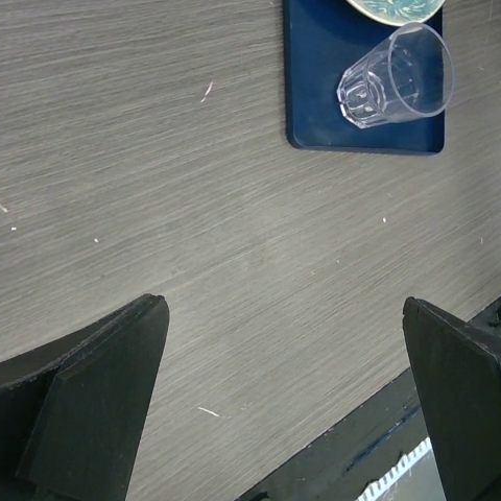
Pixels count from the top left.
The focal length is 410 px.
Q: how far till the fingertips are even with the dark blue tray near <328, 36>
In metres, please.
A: 0.359
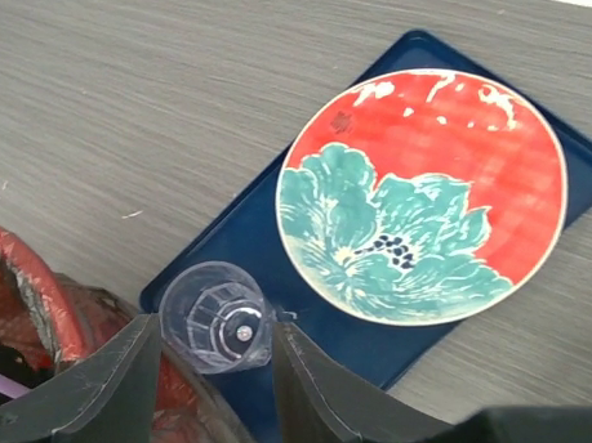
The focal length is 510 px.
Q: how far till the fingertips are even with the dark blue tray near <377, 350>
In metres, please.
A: 0.130
